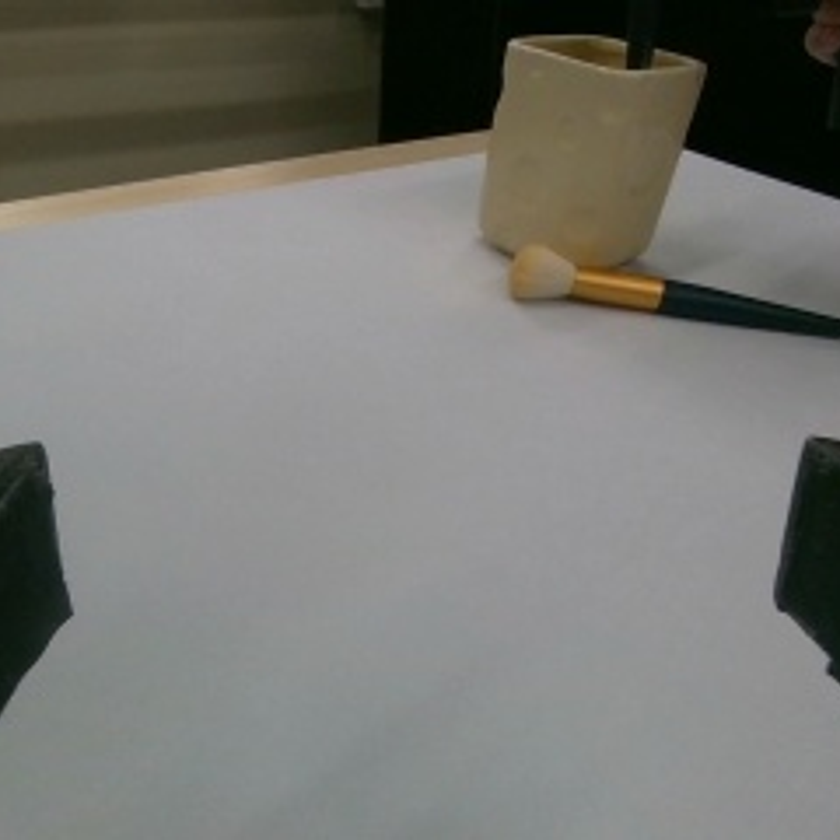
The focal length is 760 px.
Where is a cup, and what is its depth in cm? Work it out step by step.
Pixel: (593, 117)
Edges: (490, 132), (672, 168)
Apparent size = sqrt((672 - 490)**2 + (168 - 132)**2) = 186 px
Real size ~ 9.6 cm
Distance = focal length * real size / apparent size = 760 * 9.6 / 186 = 39.2 cm
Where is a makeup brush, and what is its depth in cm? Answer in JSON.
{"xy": [547, 274], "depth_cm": 38.3}
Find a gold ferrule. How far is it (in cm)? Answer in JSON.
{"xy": [603, 288], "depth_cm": 38.7}
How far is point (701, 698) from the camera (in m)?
0.205
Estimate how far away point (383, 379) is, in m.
0.322
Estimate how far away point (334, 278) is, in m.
0.398
